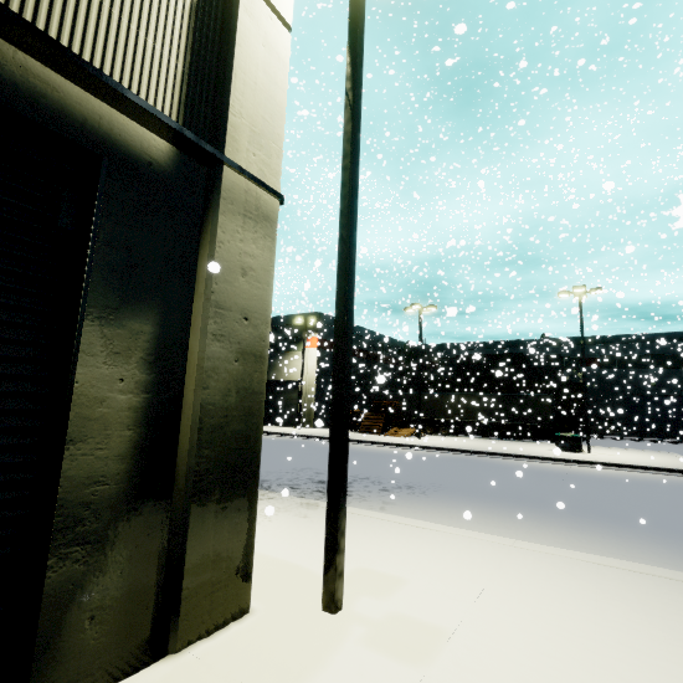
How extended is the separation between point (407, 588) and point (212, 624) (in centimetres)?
241

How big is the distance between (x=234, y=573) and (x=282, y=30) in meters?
6.74

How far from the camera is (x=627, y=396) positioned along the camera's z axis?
137ft

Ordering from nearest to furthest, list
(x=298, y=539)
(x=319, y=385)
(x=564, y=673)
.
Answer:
1. (x=564, y=673)
2. (x=298, y=539)
3. (x=319, y=385)

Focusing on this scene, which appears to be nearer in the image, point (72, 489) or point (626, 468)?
point (72, 489)

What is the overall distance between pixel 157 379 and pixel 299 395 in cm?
3198

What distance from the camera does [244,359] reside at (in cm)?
450

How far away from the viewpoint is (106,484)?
343cm

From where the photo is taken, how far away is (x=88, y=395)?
335cm

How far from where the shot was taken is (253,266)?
4697 mm

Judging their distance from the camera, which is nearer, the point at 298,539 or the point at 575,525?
the point at 298,539

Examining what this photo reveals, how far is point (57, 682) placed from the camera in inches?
121

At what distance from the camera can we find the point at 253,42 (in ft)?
16.0

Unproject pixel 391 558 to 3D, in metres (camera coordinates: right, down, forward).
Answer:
(0.77, 3.30, 6.06)

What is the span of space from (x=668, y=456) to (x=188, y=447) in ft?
93.6

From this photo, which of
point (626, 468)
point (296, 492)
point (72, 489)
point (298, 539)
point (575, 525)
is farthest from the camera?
point (626, 468)

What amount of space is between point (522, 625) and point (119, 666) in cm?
394

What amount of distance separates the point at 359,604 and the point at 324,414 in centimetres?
3386

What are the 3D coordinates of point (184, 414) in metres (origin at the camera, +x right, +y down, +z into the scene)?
(-1.57, 0.72, 4.03)

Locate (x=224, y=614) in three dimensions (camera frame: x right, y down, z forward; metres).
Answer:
(-1.20, 2.78, 4.11)

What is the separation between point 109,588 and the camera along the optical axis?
3.42 m

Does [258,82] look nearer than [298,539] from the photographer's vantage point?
Yes

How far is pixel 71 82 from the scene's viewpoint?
3349mm
